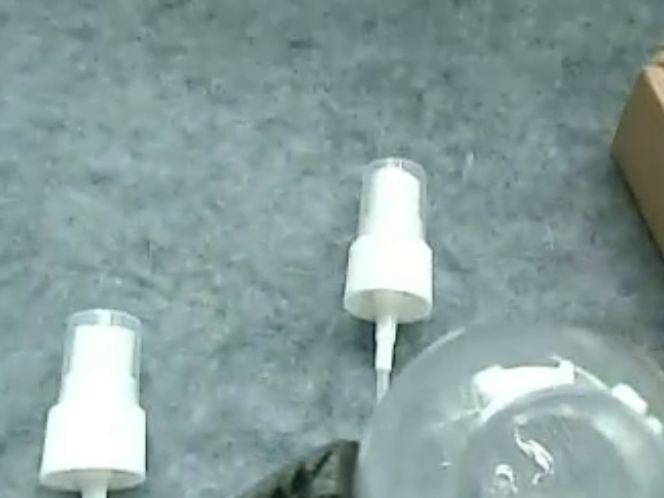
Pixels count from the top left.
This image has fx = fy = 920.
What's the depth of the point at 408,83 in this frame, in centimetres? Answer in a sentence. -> From the lens, the point at 408,83 is about 28 cm away.
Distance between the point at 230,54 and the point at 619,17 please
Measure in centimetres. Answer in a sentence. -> Measured point to point, the point at 230,54 and the point at 619,17 are 12 cm apart.
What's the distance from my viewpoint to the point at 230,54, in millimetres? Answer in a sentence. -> The depth of the point at 230,54 is 287 mm.
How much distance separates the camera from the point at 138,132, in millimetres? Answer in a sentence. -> The point at 138,132 sits 274 mm from the camera.
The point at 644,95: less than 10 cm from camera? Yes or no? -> no
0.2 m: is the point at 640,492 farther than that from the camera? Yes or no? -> no
